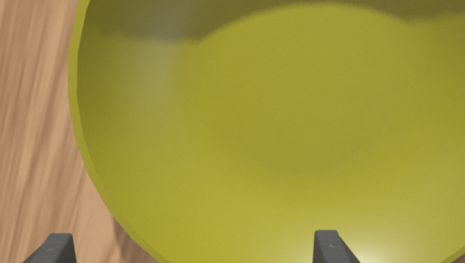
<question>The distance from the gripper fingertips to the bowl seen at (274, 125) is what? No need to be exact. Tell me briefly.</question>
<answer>I'd put it at 72 millimetres.</answer>
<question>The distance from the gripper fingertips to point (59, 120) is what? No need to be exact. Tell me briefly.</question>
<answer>I'd put it at 93 millimetres.</answer>
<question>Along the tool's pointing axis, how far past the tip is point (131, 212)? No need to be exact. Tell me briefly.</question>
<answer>37 millimetres forward.</answer>
